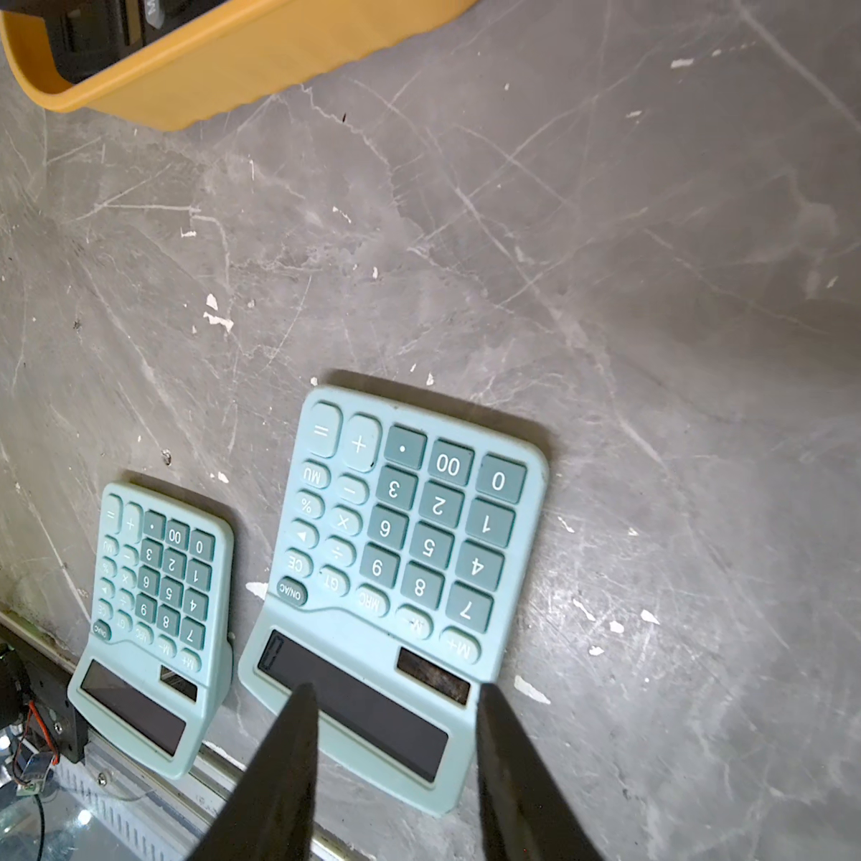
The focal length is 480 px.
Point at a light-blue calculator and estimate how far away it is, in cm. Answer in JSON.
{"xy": [413, 500], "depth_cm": 21.1}
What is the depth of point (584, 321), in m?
0.19
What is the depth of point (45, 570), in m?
0.42
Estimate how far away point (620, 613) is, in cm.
19.3
